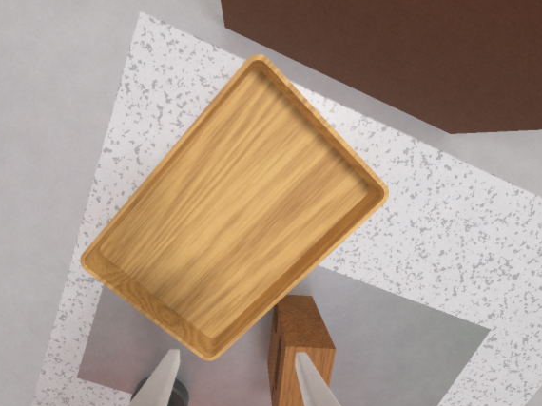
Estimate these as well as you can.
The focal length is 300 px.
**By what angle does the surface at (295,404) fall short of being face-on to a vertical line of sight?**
0 deg

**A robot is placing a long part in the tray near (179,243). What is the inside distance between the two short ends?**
315 mm

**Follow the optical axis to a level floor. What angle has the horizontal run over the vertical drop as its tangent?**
12 deg

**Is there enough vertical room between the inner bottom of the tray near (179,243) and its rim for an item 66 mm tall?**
nope

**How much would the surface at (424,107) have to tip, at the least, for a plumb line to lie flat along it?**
0 deg

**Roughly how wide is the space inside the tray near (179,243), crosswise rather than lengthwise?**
212 mm

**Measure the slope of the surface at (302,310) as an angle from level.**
90 deg

